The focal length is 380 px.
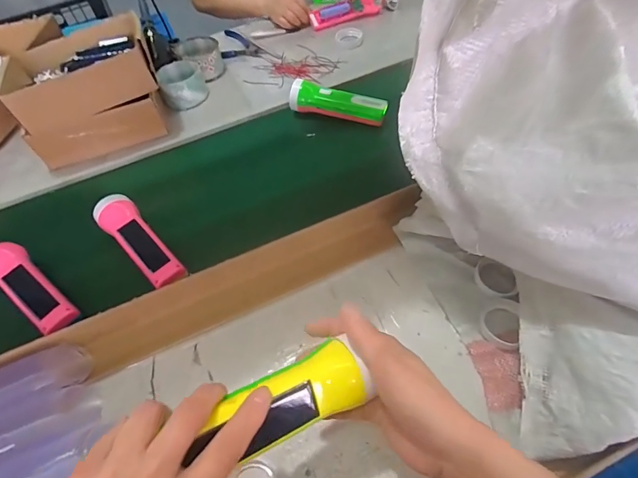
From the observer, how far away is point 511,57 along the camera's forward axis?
27.0 cm

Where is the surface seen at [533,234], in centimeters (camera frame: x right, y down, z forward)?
(16.3, -0.3, 29.1)

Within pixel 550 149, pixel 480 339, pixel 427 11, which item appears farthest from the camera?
pixel 480 339

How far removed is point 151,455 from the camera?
213 mm

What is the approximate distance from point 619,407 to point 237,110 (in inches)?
26.07

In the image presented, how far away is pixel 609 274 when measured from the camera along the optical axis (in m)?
0.278

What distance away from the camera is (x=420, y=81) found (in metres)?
0.284

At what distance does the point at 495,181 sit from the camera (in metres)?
0.287

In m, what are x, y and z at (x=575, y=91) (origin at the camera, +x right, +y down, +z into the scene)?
(0.164, -0.095, 0.245)

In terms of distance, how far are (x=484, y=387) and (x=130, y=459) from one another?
33.2 cm

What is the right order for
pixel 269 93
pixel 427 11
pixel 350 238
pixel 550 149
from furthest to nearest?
pixel 269 93 > pixel 350 238 > pixel 550 149 > pixel 427 11

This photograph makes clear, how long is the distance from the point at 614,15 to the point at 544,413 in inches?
12.15

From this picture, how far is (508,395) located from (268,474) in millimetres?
249

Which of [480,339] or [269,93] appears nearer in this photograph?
[480,339]

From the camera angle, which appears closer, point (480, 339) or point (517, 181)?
point (517, 181)

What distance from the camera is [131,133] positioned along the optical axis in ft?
2.111

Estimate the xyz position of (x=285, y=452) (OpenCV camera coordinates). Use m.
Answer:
(-0.032, 0.208, 0.374)

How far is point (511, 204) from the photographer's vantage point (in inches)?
11.30

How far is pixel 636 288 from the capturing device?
0.897ft

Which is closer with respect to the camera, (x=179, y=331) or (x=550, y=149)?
(x=550, y=149)

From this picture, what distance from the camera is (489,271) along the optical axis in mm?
450

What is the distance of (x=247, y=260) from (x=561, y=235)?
1.035ft

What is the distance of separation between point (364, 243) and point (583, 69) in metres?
0.291
